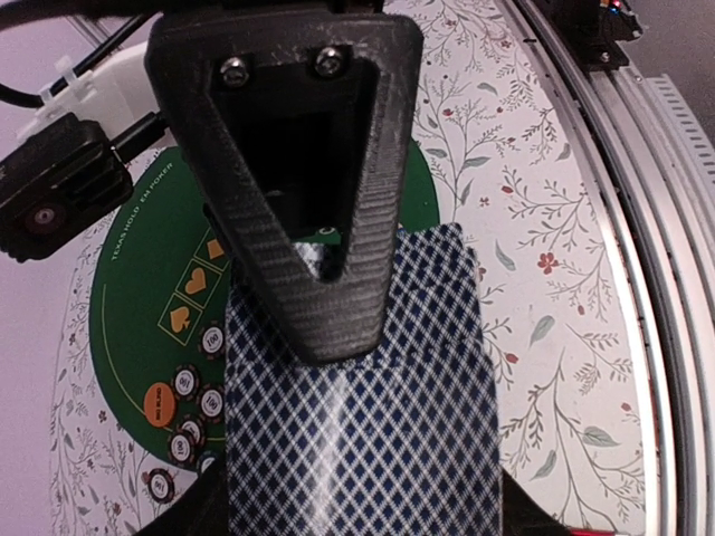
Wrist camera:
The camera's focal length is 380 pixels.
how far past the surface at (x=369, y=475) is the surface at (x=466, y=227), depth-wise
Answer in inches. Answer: 10.4 inches
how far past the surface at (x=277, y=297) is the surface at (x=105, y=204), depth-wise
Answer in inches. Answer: 1.9 inches
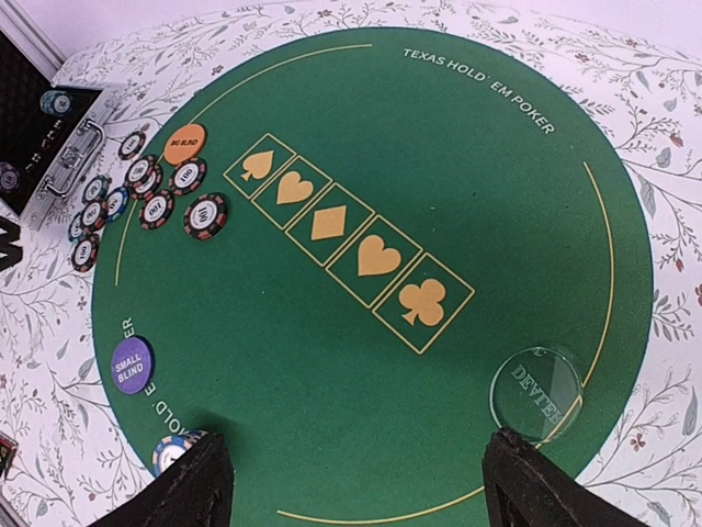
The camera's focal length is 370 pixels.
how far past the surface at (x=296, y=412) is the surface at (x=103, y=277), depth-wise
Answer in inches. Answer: 2.9 inches
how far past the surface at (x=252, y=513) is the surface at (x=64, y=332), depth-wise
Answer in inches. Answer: 3.3 inches
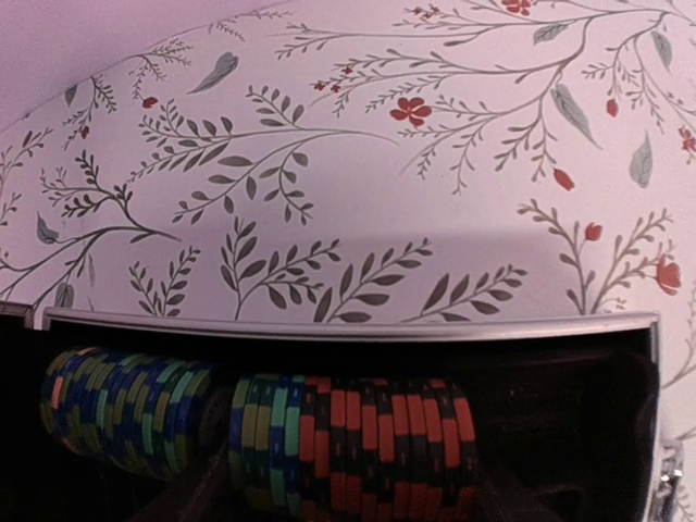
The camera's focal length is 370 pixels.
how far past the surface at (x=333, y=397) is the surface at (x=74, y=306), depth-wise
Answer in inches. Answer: 2.4 inches
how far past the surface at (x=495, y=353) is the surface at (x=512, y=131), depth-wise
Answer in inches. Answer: 1.6 inches
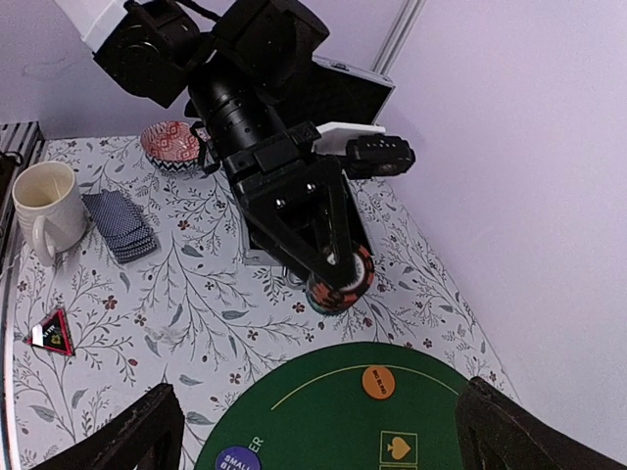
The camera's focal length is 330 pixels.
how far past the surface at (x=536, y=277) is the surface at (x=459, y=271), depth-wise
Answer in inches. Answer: 5.4 inches
